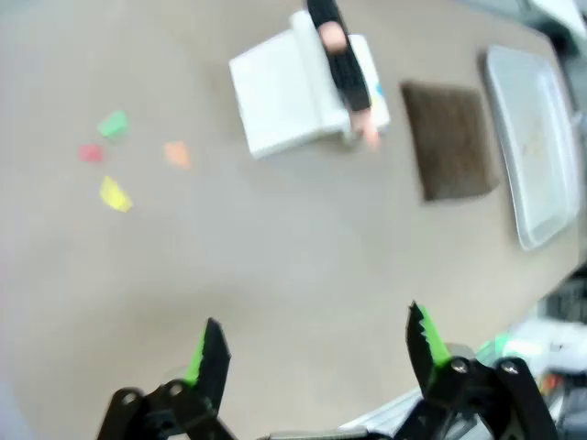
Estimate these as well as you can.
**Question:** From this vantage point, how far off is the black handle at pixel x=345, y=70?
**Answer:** About 8.0 inches.

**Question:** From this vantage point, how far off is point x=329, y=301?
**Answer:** About 14.8 inches.

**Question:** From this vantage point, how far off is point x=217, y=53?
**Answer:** About 12.4 inches.

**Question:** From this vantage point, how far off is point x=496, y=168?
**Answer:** About 19.7 inches.

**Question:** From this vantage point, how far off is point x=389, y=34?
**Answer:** About 15.9 inches.

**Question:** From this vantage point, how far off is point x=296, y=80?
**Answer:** About 11.3 inches.

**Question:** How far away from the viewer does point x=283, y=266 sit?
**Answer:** 13.9 inches, roughly.

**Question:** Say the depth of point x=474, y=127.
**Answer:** 18.6 inches.

